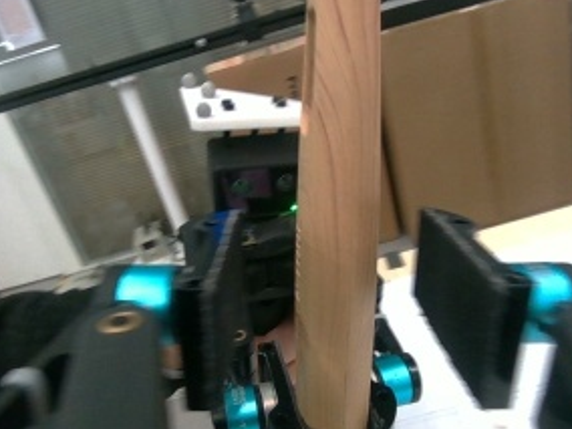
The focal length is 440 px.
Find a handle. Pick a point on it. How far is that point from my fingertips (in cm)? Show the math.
Where the fingertips would meet: pixel (320, 252), depth ≈ 11.2 cm
Handle: pixel (341, 188), depth ≈ 8.5 cm
Forward = object depth − fingertip depth = 8.5 − 11.2 = -2.7 cm
Right of the fingertips ≈ 0.2 cm
Down from the fingertips ≈ -1.4 cm
Distance = √(forward² + right² + down²) = √((-2.7)² + 0.2² + (-1.4)²) = 3.0 cm
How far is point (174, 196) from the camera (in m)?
2.17
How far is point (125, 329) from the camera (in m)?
0.07
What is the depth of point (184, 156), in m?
2.46
